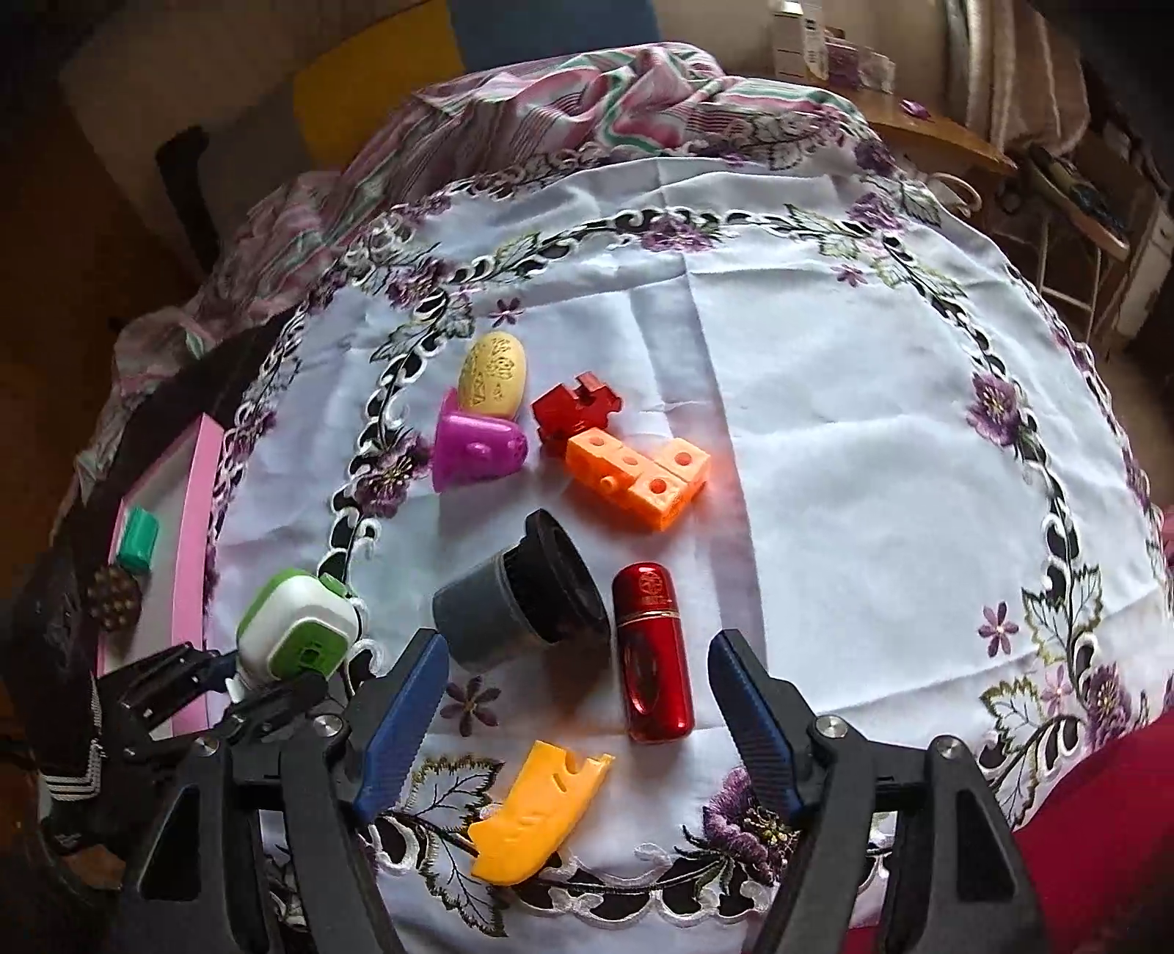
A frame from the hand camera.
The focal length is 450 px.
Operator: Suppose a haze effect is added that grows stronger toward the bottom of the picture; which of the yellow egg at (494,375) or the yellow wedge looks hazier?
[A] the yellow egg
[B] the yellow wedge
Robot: B
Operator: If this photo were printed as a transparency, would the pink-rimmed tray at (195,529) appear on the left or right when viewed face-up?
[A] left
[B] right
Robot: A
